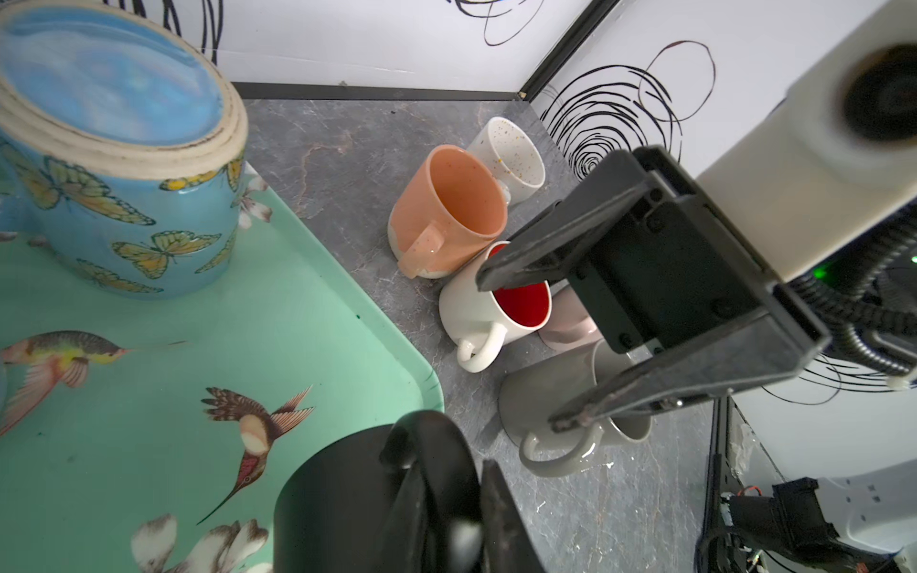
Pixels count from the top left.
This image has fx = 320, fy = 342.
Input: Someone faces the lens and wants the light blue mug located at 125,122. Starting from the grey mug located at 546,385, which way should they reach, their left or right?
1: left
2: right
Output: 2
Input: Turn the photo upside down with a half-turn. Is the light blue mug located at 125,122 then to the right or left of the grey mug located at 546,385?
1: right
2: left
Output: 1
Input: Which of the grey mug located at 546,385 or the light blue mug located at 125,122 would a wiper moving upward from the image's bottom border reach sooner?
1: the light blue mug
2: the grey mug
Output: 2
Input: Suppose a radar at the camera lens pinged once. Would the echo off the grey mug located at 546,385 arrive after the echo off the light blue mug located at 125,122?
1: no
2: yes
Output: 2
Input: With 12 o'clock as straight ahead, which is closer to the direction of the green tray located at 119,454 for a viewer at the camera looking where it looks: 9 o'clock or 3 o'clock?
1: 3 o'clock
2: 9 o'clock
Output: 2
